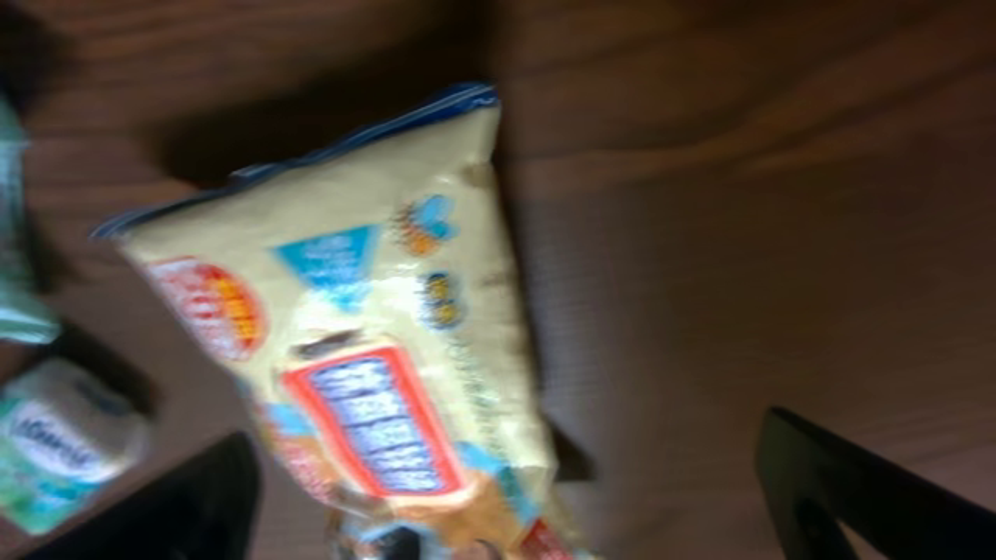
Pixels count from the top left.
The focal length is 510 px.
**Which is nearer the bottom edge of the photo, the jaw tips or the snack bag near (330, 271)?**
the jaw tips

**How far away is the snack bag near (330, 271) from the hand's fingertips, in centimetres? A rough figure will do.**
9

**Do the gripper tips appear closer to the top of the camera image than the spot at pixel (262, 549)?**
yes

